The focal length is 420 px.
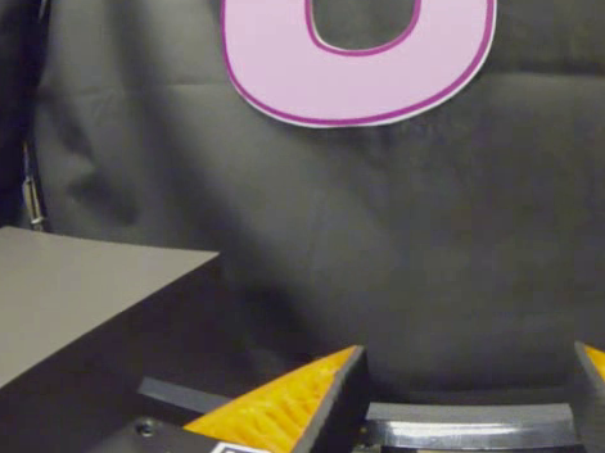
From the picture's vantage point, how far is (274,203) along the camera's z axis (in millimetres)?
420

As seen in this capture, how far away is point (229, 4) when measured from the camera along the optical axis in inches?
14.58

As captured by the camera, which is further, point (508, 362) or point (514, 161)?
point (508, 362)

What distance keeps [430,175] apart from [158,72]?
323mm

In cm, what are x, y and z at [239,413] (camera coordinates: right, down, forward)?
(-2.4, 6.0, 11.1)

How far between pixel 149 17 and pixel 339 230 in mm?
353

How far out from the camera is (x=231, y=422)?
10.6cm

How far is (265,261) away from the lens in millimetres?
447

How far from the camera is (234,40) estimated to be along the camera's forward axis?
380 millimetres

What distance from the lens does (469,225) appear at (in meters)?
0.352

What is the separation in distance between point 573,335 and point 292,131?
365 millimetres

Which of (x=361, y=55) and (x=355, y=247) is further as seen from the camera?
(x=355, y=247)

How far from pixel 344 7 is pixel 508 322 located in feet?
1.247

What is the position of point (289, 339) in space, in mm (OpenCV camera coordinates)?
(-23, 147, 477)

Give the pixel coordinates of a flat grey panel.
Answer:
(22,308)

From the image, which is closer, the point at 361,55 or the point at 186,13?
the point at 361,55

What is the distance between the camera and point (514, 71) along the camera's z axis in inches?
11.25

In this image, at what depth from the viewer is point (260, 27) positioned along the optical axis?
0.366m
